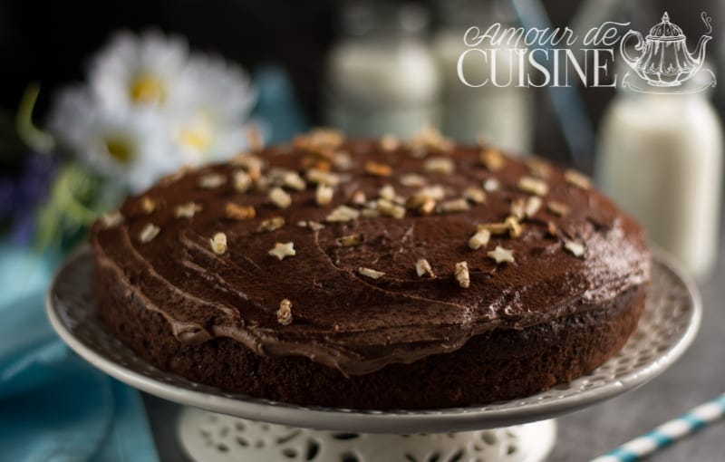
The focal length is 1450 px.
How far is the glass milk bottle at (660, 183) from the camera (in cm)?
72.0
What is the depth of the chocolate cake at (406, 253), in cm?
51.7
